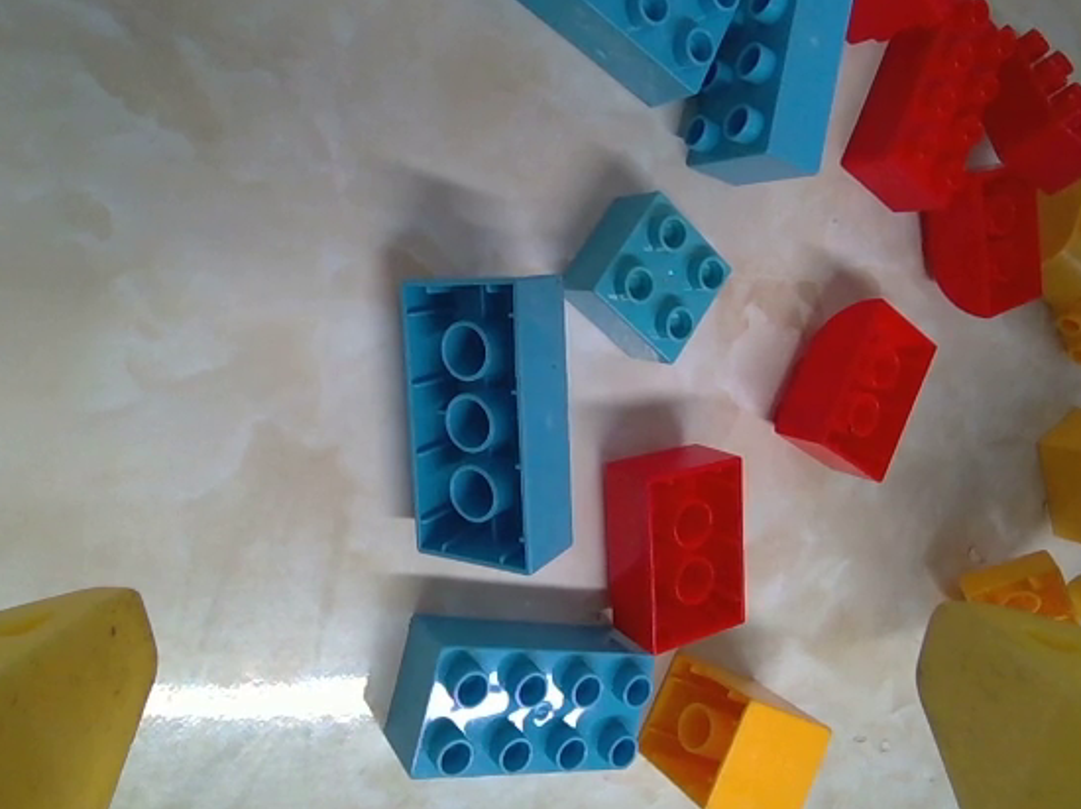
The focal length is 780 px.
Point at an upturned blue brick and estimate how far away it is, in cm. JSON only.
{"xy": [484, 425], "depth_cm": 17.4}
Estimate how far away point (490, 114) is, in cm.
19.0
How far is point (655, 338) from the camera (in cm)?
19.6
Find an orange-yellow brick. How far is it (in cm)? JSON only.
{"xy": [730, 735], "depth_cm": 20.7}
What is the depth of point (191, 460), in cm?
16.5
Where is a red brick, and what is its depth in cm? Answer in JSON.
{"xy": [671, 544], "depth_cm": 20.2}
